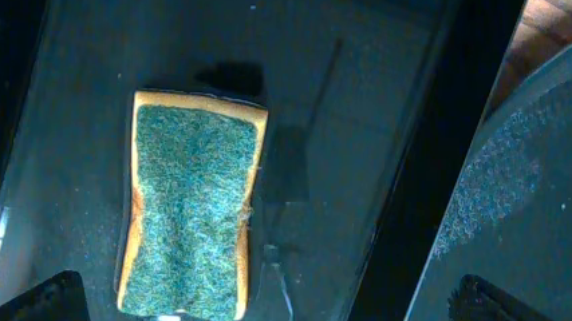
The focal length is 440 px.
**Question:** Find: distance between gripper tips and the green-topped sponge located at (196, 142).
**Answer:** 87 millimeters.

